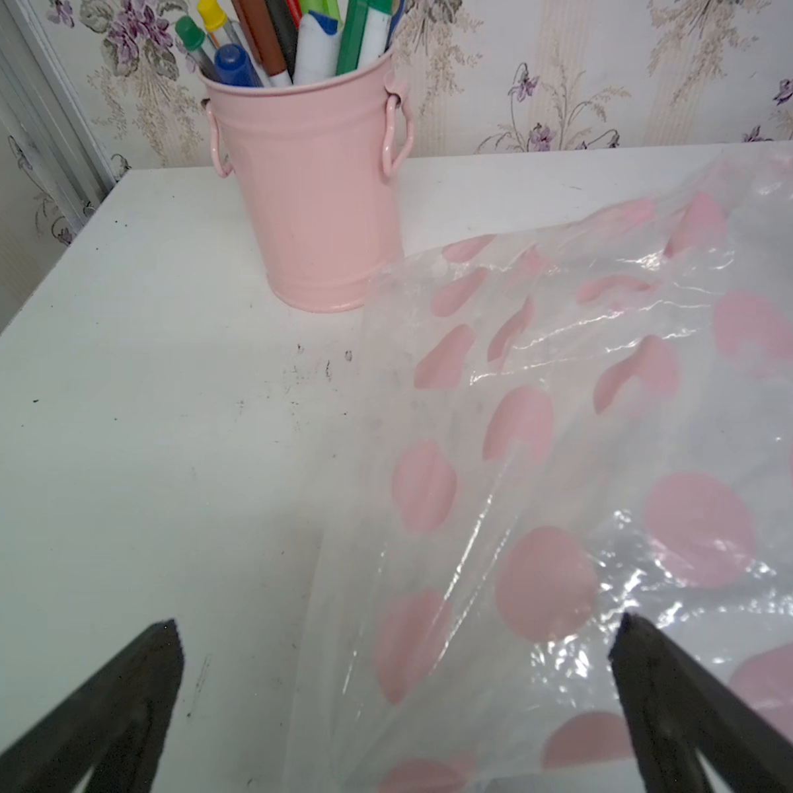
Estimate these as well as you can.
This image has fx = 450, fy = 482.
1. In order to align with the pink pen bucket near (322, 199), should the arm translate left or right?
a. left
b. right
a
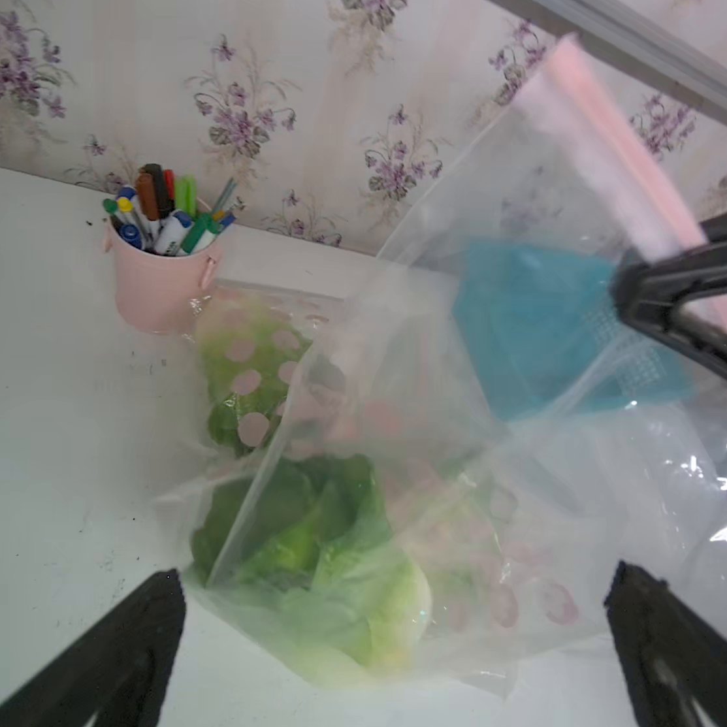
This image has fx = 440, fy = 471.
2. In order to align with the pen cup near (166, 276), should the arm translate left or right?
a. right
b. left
b
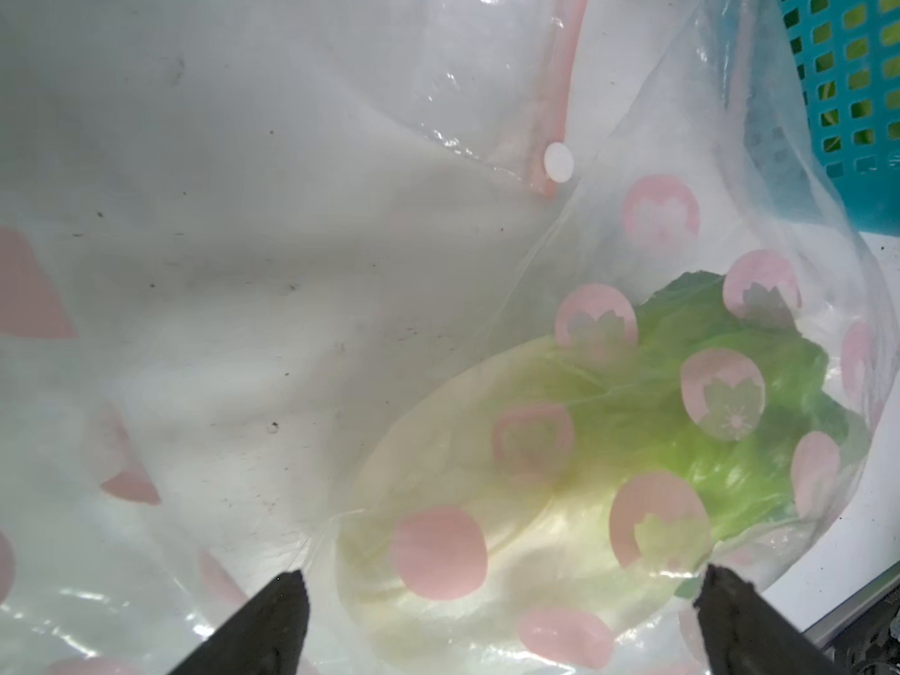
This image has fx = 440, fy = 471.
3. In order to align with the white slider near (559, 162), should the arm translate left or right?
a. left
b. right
b
